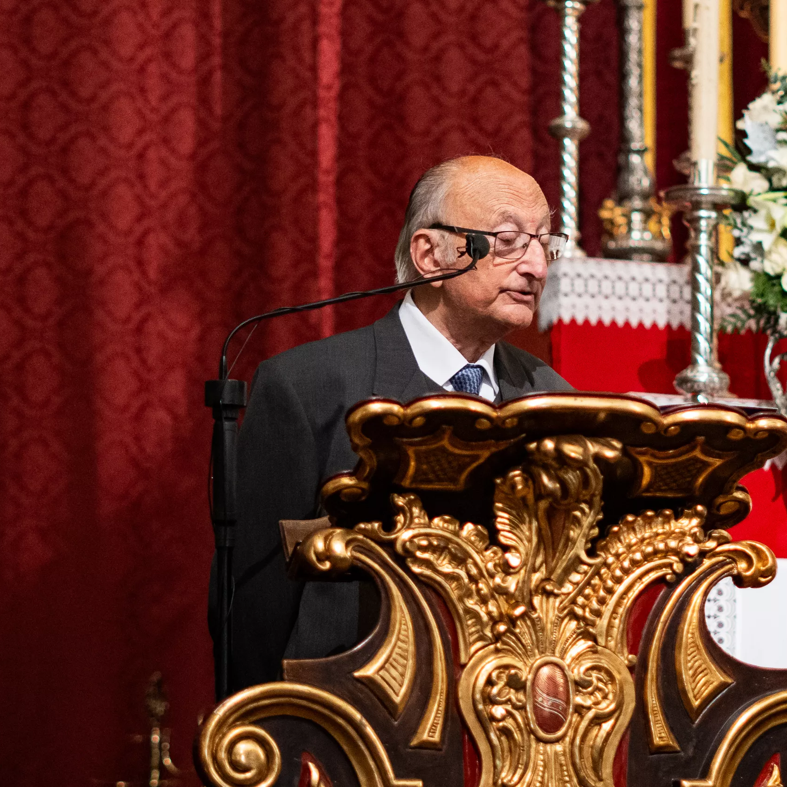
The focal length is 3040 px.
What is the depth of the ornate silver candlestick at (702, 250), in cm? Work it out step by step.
Endpoints: (702, 183), (702, 400)
Real span ≈ 38.2 cm
Span in pixels = 400 − 183 = 217 px
Distance from the camera = focal length × real span ÷ span in pixels = 3040 × 38.2 ÷ 217 = 535.2 cm
